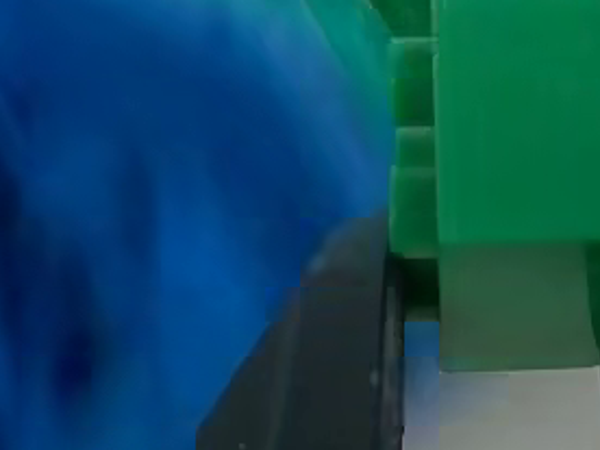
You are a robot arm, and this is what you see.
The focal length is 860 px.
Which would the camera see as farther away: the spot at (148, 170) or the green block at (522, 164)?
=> The spot at (148, 170).
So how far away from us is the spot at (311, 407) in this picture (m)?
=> 0.064 metres.
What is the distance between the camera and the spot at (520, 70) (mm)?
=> 83 millimetres.
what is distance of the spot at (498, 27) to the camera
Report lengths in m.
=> 0.087 metres.
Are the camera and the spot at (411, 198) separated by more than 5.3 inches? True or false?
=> False.
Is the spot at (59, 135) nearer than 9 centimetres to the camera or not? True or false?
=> False.
